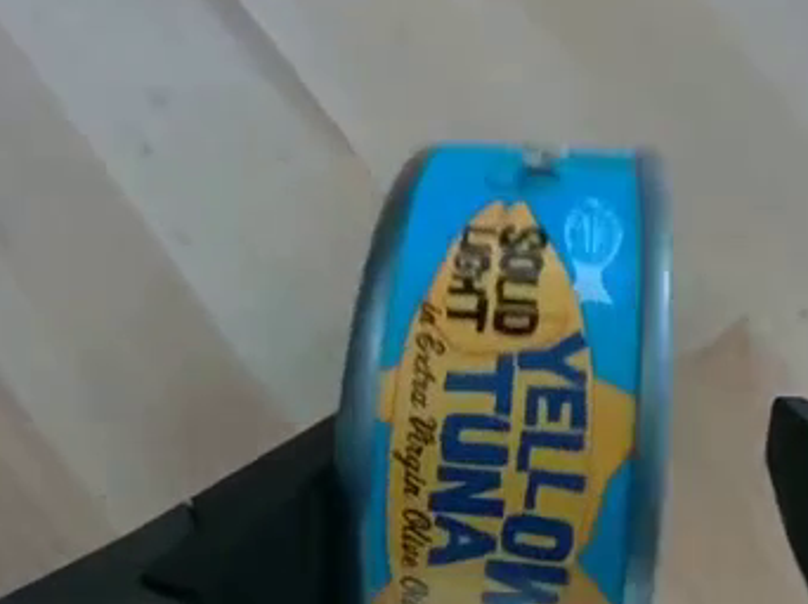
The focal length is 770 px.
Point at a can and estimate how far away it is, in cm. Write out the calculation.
Pixel: (504, 411)
Edges: (338, 429), (666, 447)
Size in pixels = sqrt((666 - 338)**2 + (447 - 429)**2) = 328 px
True size ~ 3.5 cm
Distance = focal length * true size / size in pixels = 770 * 3.5 / 328 = 8.2 cm
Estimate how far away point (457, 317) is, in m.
0.081
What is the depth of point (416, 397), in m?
0.080
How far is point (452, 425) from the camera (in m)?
0.079
